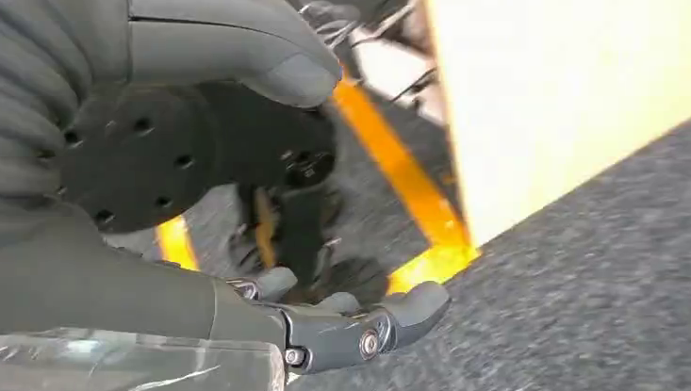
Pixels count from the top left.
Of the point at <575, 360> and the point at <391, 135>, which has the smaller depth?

The point at <575, 360>.

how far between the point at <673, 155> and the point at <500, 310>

0.364 metres.

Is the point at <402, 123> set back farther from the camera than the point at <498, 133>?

Yes.

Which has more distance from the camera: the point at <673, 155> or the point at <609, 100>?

The point at <673, 155>.

